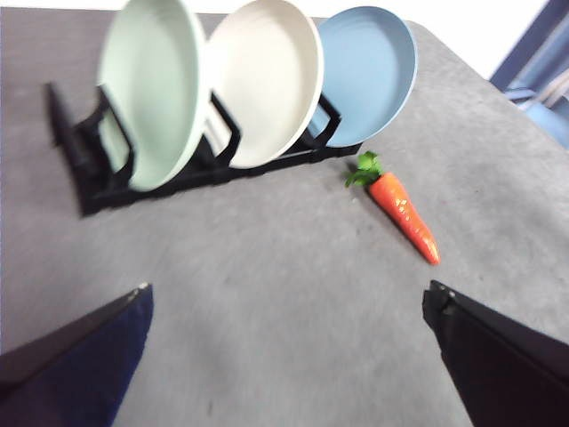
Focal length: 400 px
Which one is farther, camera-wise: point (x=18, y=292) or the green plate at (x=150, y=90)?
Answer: The green plate at (x=150, y=90).
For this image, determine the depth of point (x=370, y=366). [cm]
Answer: 40.7 centimeters.
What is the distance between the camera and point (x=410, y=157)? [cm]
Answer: 66.8 centimeters.
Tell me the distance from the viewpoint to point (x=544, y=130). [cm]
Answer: 89.2 centimeters.
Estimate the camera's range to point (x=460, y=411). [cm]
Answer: 41.1 centimeters.
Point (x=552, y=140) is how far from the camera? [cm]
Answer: 87.0 centimeters.
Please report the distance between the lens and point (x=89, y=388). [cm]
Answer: 9.6 centimeters.
